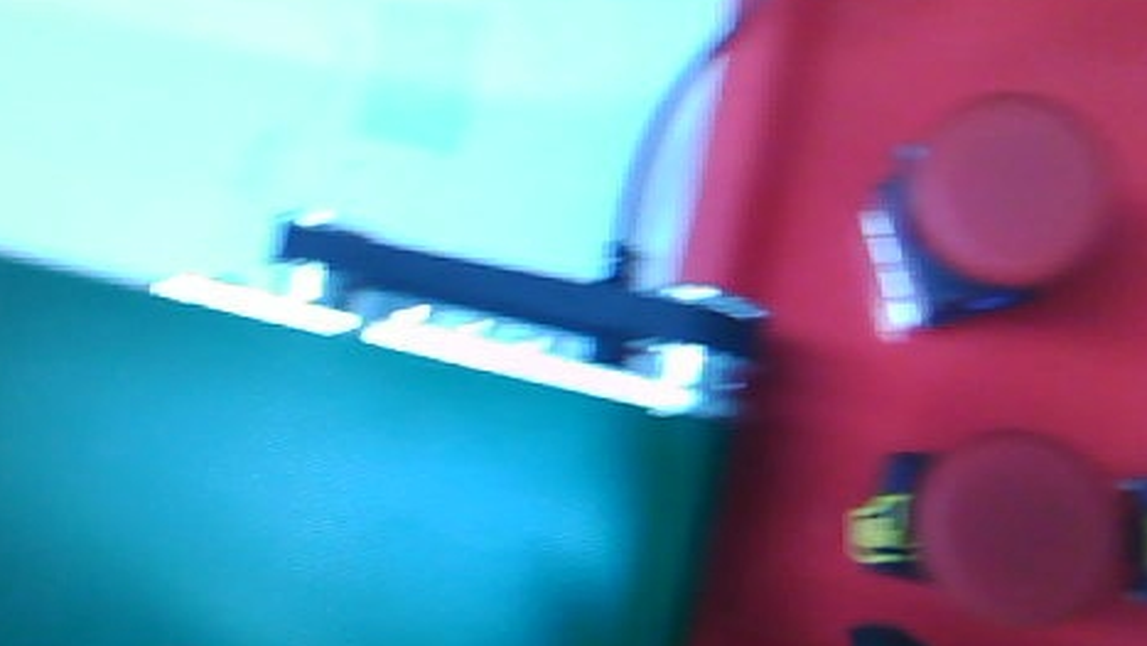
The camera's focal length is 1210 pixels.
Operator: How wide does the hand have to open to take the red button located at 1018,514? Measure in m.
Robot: 0.037
